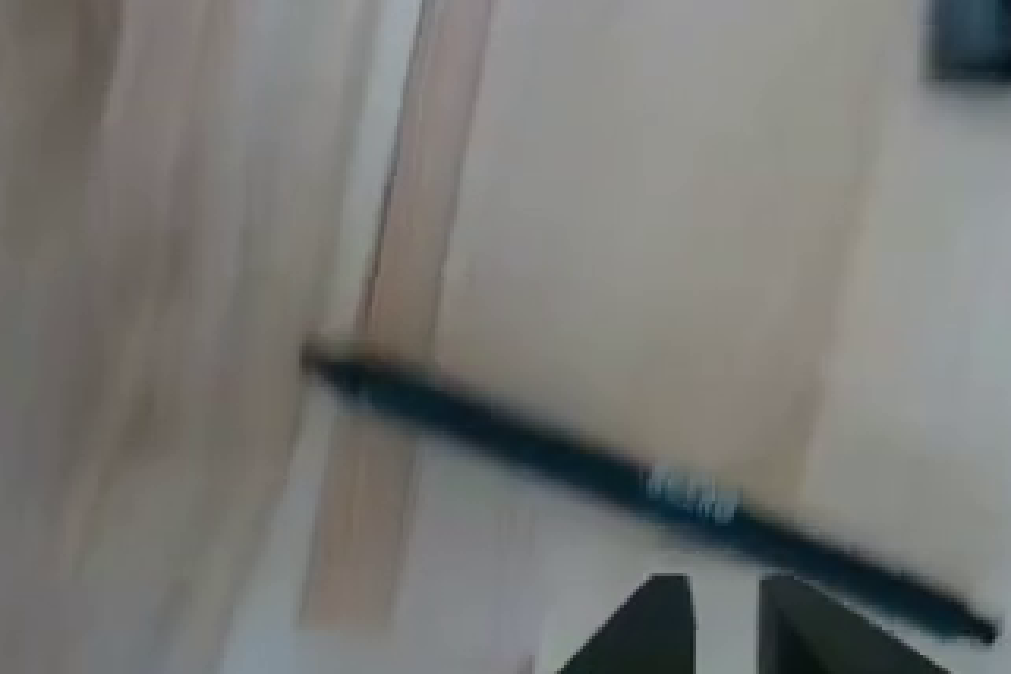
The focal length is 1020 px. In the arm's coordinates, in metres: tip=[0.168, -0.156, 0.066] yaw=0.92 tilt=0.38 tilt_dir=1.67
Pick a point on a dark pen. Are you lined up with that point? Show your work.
Dark pen: at (644, 489)
Spot straight below the gripper: (574, 508)
Gap right in the image: about 0.013 m
Gap up in the image: about 0.003 m
Image right, in the arm's axes = (cos(yaw), sin(yaw)) = (cos(0.92), sin(0.92)) = (0.606, 0.796)
Image up, in the arm's axes = (-sin(yaw), cos(yaw)) = (-0.796, 0.606)
Move = gap right * image right + gap up * image up = 0.013 * (0.606, 0.796) + 0.003 * (-0.796, 0.606) = (0.005, 0.012) m
Goal = tip + move = (0.168, -0.156) + (0.005, 0.012) = (0.173, -0.144) m
Distance to move = sqrt(0.005^2 + 0.012^2) = 0.013 m
Lined up (within 0.02 m)? 0.013 < 0.02, so yes
